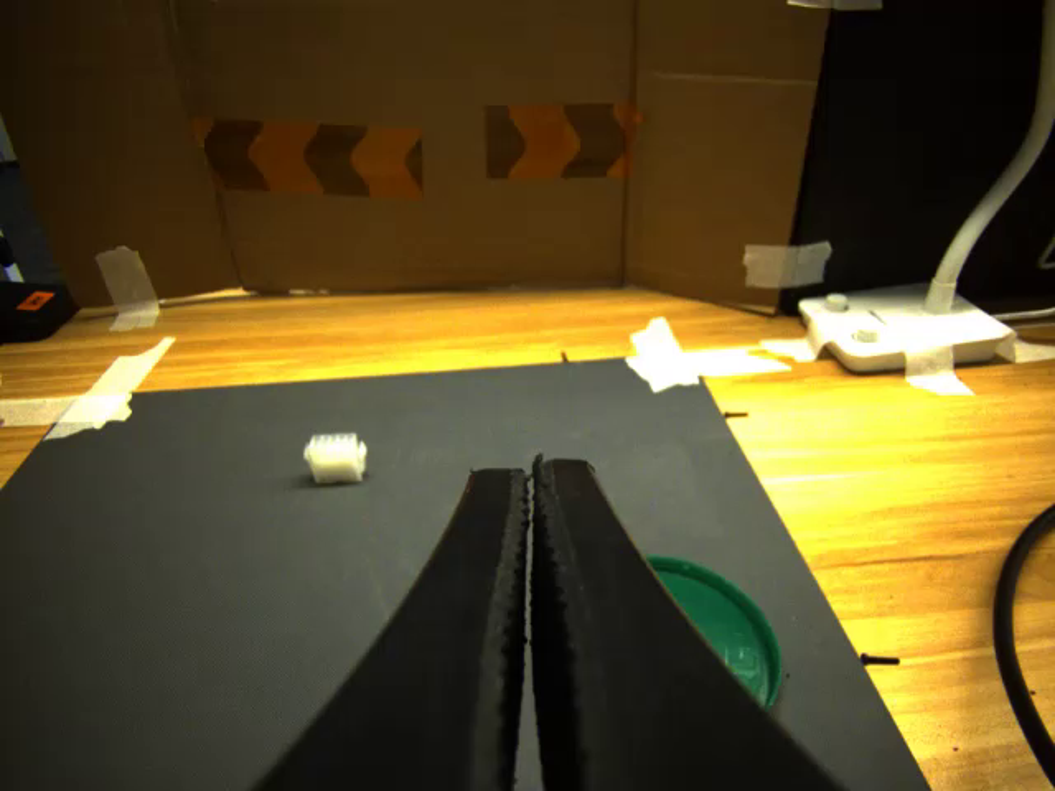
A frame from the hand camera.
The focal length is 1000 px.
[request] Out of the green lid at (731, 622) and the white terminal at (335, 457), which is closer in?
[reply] the green lid
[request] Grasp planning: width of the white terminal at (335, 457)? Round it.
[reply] roughly 3 centimeters
